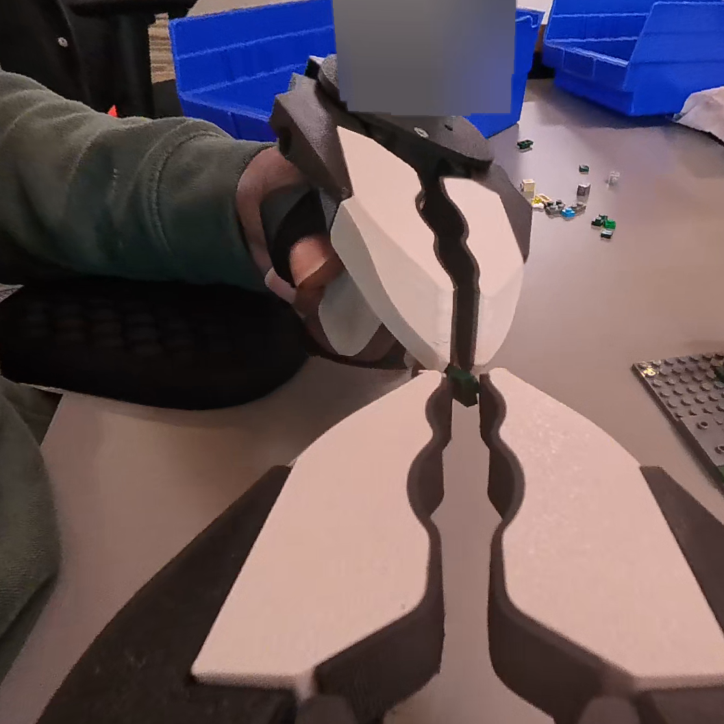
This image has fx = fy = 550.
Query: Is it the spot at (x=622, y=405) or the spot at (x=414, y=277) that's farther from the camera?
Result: the spot at (x=622, y=405)
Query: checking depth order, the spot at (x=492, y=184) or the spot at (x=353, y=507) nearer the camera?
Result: the spot at (x=353, y=507)
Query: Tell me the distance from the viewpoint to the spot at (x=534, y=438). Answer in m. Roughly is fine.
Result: roughly 0.10 m
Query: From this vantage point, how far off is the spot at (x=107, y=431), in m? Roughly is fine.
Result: roughly 0.28 m
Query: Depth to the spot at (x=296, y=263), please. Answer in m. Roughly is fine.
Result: roughly 0.19 m
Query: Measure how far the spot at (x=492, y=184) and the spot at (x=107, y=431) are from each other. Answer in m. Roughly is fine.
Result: roughly 0.21 m
